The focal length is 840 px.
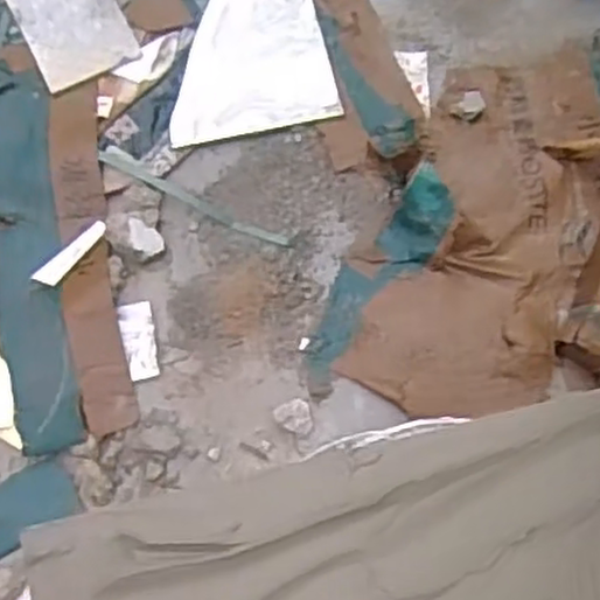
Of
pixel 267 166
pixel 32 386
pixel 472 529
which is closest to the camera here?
pixel 472 529

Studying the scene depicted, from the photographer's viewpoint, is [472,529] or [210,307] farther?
[210,307]

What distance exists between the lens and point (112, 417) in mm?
1018

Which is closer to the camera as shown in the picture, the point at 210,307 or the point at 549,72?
the point at 210,307

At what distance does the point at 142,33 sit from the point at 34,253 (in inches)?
13.28

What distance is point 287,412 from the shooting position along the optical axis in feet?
3.38

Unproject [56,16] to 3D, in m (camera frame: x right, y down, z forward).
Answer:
(-0.330, -0.382, 1.163)

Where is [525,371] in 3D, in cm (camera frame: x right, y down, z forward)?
(29.2, 9.3, 107.5)

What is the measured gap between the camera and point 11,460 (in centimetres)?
100.7

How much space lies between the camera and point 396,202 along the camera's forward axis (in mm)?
1127

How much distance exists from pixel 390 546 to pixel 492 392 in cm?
47.3

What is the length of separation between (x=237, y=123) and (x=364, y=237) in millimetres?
232

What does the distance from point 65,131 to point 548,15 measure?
2.275 ft

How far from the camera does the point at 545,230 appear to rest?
1132mm

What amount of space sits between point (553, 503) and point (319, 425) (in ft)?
1.39

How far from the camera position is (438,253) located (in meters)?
1.08

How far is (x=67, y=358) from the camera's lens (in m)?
1.03

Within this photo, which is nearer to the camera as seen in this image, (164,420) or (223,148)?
(164,420)

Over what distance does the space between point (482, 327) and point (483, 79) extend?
0.35 meters

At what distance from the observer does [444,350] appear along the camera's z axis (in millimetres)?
1080

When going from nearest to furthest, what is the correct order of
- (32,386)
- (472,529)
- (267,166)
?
(472,529) → (32,386) → (267,166)

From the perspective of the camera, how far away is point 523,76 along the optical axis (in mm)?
1180

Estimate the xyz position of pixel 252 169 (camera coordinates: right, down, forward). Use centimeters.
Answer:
(-6.4, -17.4, 113.8)
